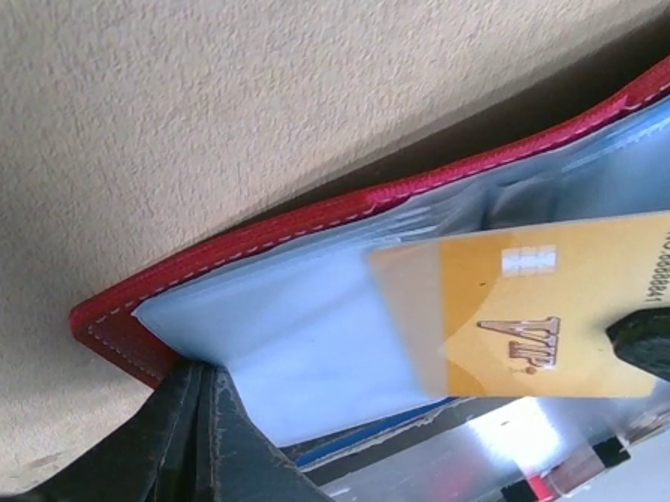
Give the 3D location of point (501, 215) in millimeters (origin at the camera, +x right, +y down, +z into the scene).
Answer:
(30, -7, 127)

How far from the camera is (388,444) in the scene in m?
0.279

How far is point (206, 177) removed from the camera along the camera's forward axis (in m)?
0.097

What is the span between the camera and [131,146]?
8.4 centimetres

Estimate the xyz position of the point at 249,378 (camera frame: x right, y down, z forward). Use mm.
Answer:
(-20, 30, 148)

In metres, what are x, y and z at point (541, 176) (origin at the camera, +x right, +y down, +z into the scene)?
(0.036, -0.013, 0.122)

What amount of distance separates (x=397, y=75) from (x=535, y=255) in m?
0.042

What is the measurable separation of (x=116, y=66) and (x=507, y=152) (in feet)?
0.229

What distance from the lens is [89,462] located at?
0.269ft

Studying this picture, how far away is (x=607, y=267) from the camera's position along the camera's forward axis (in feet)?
0.396

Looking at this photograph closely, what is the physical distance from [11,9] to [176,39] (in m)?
0.019

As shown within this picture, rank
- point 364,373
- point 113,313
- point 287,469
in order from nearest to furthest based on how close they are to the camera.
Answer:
point 287,469 < point 113,313 < point 364,373

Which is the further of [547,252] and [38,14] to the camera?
[547,252]

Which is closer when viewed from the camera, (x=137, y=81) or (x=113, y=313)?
(x=137, y=81)

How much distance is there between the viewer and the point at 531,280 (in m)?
0.125

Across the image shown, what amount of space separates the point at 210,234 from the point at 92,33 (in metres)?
0.047

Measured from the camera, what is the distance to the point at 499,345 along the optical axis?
146mm

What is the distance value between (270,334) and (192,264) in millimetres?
31

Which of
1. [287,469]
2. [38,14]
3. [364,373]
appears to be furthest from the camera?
[364,373]

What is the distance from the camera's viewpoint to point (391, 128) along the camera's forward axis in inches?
4.33

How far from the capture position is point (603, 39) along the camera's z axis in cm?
11.9

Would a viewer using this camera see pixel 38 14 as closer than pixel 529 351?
Yes

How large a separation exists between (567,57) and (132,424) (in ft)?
0.312
